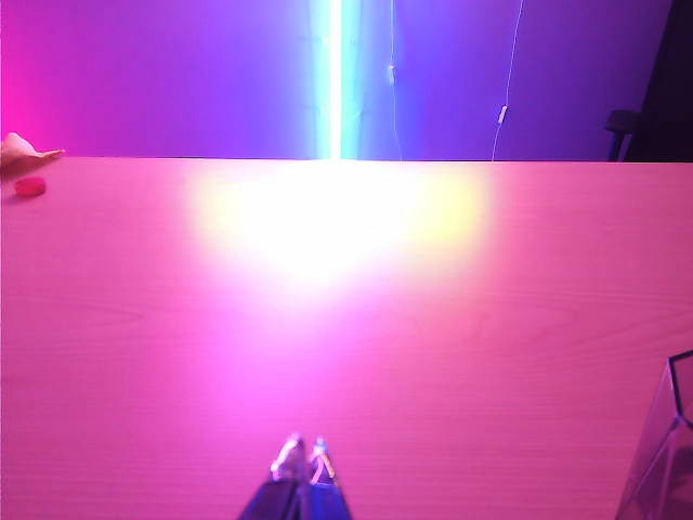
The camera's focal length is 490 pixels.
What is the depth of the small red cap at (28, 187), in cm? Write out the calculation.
Real size ≈ 3.6 cm
Edge pixels: (15, 190), (45, 185)
Size in pixels = sqrt((45 - 15)^2 + (190 - 185)^2) = 30 px
Depth = focal length * real size / size in pixels = 490 * 3.6 / 30 = 58.8 cm
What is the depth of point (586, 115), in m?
1.906
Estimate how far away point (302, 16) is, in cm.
170.0
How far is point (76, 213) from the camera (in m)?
0.548
